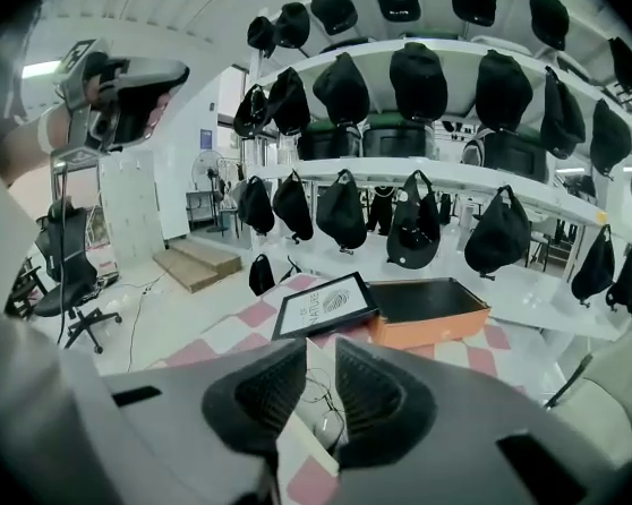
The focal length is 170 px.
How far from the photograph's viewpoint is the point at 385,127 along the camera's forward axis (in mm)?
562

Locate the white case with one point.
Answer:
[325, 427]

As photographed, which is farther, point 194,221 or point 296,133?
point 194,221

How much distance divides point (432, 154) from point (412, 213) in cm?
34.3

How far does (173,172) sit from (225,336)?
148.13 inches

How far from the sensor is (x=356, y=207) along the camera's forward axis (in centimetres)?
47.8

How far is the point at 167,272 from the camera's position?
1836 millimetres

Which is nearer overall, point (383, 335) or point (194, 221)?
point (383, 335)

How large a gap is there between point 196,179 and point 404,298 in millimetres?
4150

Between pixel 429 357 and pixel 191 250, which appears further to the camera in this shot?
pixel 191 250

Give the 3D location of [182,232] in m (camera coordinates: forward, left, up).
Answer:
(2.747, 2.495, 0.383)

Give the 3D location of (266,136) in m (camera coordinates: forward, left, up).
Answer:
(4.727, 1.565, 3.669)

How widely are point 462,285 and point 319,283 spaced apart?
0.385m

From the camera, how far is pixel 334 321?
28.3cm

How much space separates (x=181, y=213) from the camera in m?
2.707

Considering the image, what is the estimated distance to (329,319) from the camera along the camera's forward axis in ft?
0.960

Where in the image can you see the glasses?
(319, 399)

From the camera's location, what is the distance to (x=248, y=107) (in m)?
0.569

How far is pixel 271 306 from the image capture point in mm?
406
